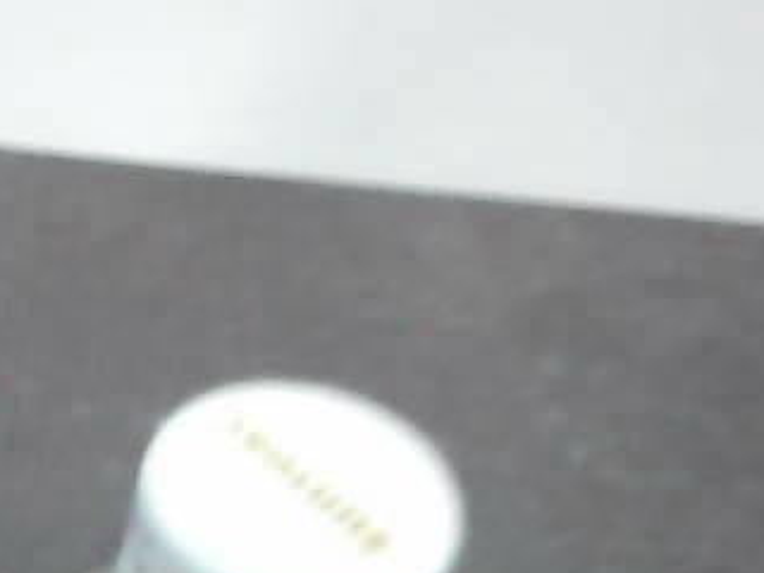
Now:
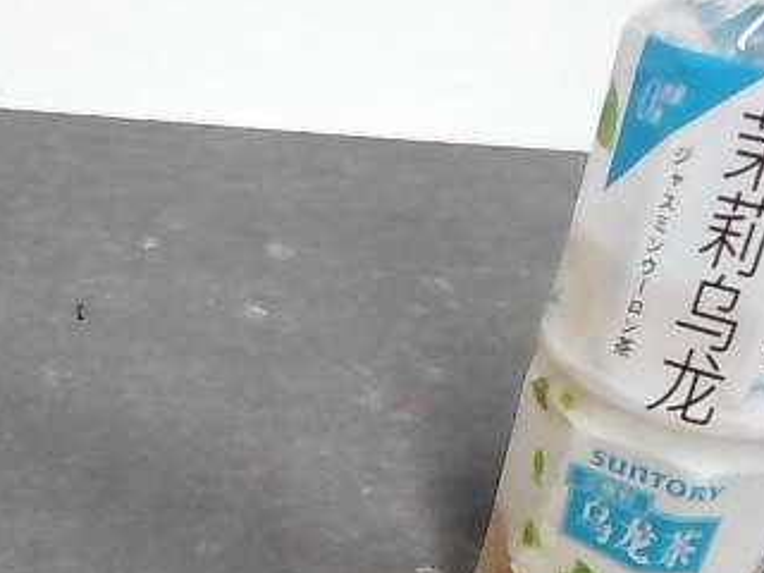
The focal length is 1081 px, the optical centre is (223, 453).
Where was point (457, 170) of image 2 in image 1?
[228, 222]
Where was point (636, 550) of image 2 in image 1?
out of view
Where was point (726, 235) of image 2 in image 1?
out of view
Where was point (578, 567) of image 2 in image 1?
out of view
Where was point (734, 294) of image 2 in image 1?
out of view
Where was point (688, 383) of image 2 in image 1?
out of view
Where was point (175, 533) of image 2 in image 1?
out of view
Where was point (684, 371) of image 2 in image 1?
out of view
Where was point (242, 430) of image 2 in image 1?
out of view
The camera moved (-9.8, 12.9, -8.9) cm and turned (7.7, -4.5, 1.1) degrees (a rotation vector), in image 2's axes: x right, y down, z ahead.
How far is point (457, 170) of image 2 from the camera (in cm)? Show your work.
In image 1: (228, 222)
Lens distortion: small
Without the rotation = (228, 222) rotated by (-7.7, 4.5, -1.1) degrees = (309, 369)
Shift in y = 369 − 170 = 199 px
Pixels from centre = 369 − 453 = -84 px
Depth = (focal length × move down − pixels from centre × move ahead) ÷ shift = (1081 × 12.9 − (-84) × (-8.9)) ÷ 199 = (13944.9 − 747.6) ÷ 199 = 13197.3 ÷ 199 = 66.3 cm
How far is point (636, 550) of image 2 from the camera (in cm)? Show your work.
In image 1: out of view, so can't triangulate
Estimated depth ≈ 22.7 cm
